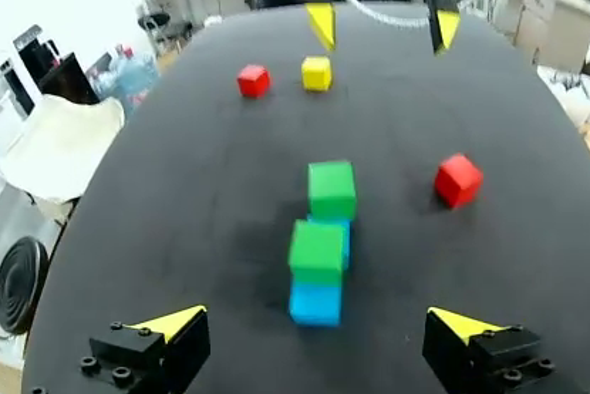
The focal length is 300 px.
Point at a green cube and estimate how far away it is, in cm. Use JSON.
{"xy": [331, 181], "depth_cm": 20.5}
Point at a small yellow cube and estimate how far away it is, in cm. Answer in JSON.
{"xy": [316, 68], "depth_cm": 35.2}
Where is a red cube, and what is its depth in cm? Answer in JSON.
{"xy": [458, 181], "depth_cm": 22.9}
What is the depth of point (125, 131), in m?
0.382
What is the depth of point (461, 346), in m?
0.075
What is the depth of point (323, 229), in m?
0.183
